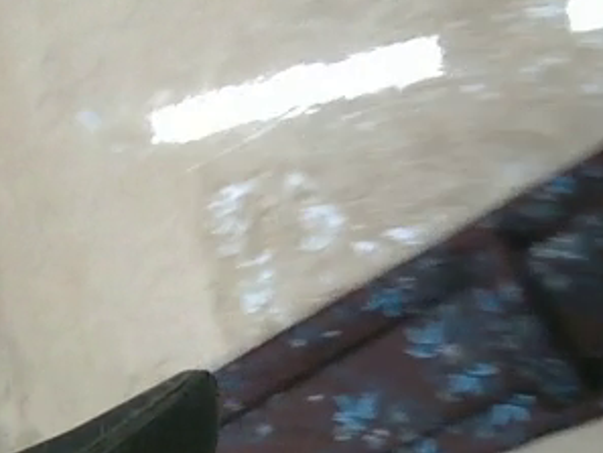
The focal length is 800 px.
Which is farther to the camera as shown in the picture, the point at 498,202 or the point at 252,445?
the point at 252,445

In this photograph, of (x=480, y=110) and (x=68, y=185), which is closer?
(x=480, y=110)

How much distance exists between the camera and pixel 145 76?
0.263 m

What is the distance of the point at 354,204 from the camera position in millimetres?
234

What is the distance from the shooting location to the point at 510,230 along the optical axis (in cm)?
20.3

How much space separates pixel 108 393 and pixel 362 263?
118 mm

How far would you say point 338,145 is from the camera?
0.765ft

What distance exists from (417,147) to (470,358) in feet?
0.196

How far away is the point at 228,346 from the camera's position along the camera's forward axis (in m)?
0.268

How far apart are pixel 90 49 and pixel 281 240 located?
8.7cm

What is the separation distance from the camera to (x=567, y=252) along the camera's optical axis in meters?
0.191

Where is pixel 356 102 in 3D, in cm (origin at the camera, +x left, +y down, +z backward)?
(-1.6, -3.4, -22.8)

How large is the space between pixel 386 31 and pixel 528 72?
4.1cm

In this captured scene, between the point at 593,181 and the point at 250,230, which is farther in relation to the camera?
the point at 250,230

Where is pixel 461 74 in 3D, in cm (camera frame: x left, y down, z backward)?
(-4.2, -4.0, -21.0)

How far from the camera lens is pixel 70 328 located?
0.303 metres

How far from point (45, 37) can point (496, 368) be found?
180 millimetres

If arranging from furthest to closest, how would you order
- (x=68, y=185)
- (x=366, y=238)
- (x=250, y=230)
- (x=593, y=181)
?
(x=68, y=185) > (x=250, y=230) > (x=366, y=238) > (x=593, y=181)

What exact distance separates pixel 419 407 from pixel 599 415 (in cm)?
5.1

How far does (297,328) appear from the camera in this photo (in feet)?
0.806

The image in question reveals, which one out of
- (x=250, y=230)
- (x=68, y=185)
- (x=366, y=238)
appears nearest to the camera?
(x=366, y=238)

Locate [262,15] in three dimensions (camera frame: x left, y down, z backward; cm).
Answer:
(1.0, -6.0, -23.7)

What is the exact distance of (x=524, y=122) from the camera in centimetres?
20.4
